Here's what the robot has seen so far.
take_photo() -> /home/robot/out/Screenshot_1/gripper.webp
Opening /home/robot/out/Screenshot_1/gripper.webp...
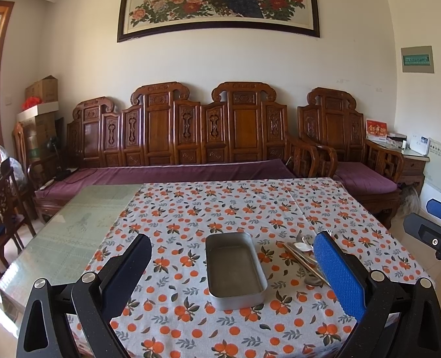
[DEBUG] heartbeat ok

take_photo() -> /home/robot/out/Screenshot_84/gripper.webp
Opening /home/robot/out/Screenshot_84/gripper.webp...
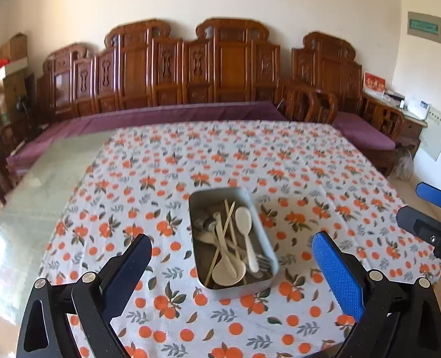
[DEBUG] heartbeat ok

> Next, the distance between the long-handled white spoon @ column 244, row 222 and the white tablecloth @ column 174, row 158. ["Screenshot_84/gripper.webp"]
31.0 cm
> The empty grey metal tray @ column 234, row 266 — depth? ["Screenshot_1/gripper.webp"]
48.3 cm
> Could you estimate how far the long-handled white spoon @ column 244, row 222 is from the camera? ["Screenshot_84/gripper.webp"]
39.0 cm
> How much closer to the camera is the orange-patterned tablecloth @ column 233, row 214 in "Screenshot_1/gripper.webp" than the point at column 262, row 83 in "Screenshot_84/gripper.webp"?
59.9 cm
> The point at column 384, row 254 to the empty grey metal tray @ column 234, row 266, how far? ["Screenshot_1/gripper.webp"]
46.7 cm
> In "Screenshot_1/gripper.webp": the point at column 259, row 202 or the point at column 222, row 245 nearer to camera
the point at column 222, row 245
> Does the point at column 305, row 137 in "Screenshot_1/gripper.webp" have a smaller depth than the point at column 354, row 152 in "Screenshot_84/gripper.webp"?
no
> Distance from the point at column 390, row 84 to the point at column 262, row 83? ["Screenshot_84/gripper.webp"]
145.5 cm
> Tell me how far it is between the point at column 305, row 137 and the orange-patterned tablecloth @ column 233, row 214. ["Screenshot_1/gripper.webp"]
115.7 cm
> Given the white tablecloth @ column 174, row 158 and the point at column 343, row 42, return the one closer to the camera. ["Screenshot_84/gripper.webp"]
the white tablecloth @ column 174, row 158
